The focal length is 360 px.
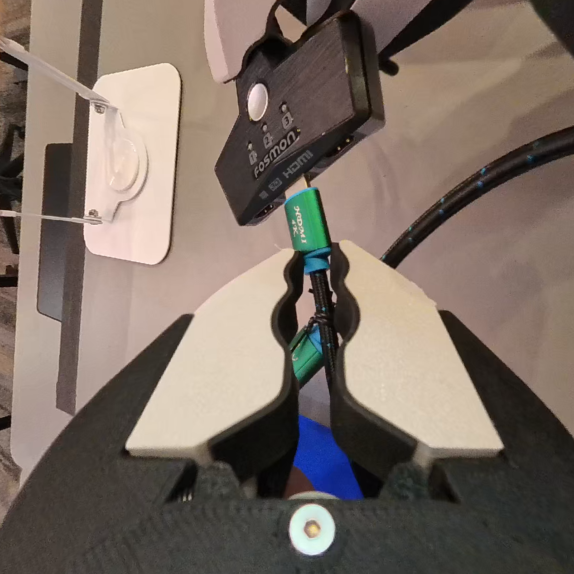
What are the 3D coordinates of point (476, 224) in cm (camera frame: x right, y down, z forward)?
(13.8, -4.5, 25.1)

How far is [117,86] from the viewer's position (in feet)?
1.513

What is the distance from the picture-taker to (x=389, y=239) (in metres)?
0.287

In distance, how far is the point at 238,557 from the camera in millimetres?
48

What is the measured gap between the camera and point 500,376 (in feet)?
0.239

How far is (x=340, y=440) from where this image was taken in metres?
0.074

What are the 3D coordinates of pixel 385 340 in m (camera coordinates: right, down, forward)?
(0.023, 0.012, 0.084)

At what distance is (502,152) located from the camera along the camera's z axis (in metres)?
0.239

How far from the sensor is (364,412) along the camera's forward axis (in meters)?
0.068

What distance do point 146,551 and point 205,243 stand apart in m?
0.364

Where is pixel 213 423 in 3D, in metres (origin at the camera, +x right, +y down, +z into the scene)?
(-0.013, 0.025, 0.069)

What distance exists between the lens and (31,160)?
0.590 m

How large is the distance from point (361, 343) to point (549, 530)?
1.73 inches

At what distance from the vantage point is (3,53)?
1680mm
